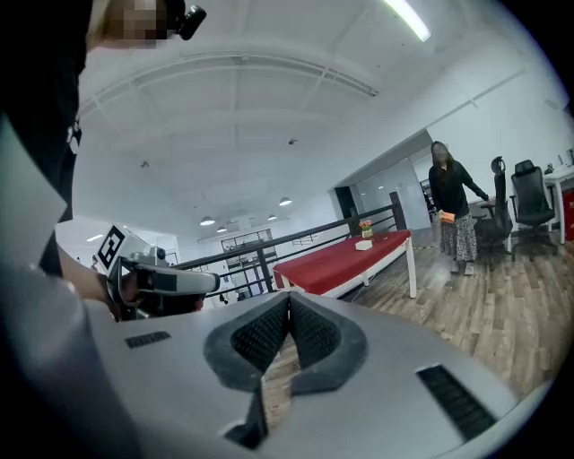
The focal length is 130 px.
Measure how much further back point (189, 177) is relative to point (342, 296).
1: 182 centimetres 2: 101 centimetres 3: 56 centimetres

1

Is point (255, 235) further back in the scene than point (230, 108)?
1: Yes 2: No

1

Which of point (262, 134) or point (204, 183) is the shorter distance from the camera?
1: point (262, 134) 2: point (204, 183)

1

Give the 3D distance separating point (189, 177) and point (255, 235).
1: 940 centimetres 2: 439 centimetres 3: 4306 centimetres 4: 2011 centimetres

2

Quick sanity check: point (235, 153) more than 630 centimetres out from the camera?
1: Yes 2: No

2

What's the straight distance from point (342, 296) over to point (262, 134)?
1: 268 centimetres 2: 394 centimetres 3: 182 centimetres 4: 580 centimetres

2

